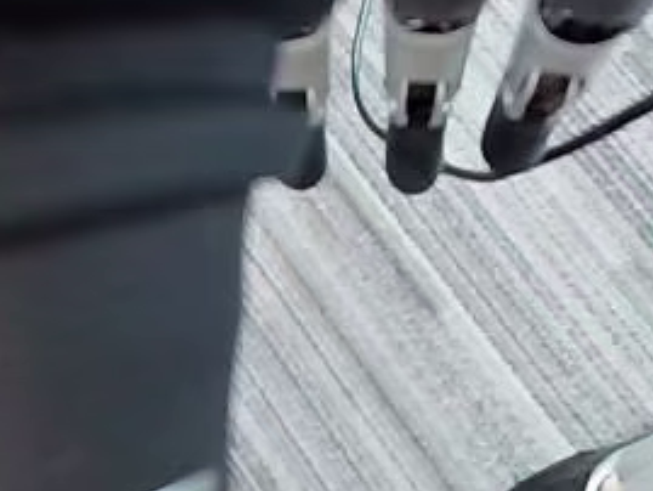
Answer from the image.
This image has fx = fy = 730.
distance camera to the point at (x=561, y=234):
54 cm
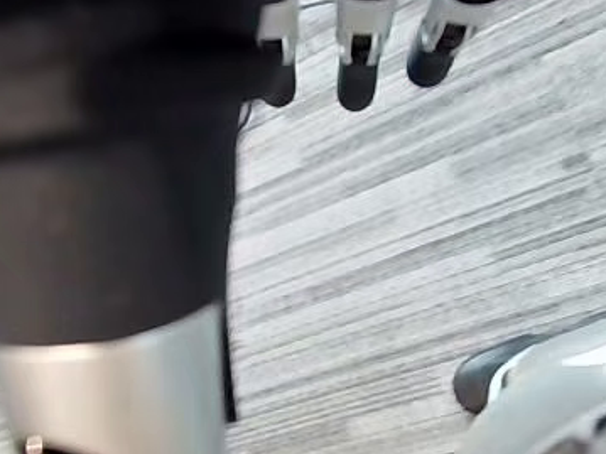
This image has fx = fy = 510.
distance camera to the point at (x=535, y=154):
53 cm
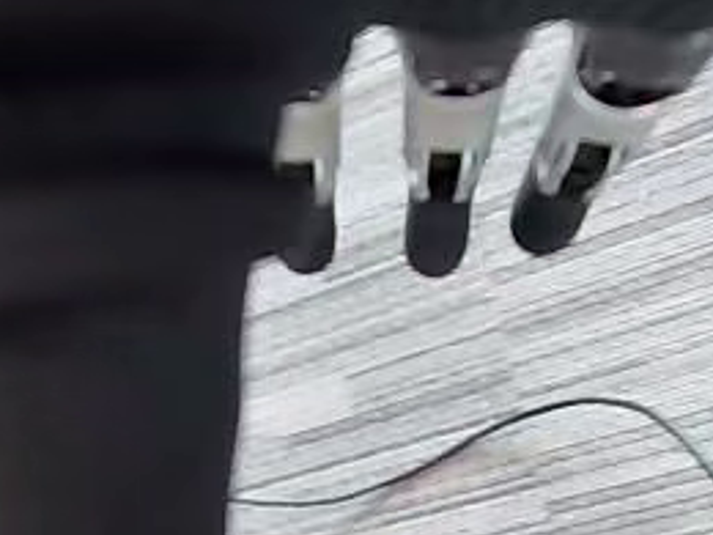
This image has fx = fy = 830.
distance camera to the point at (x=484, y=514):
53 cm
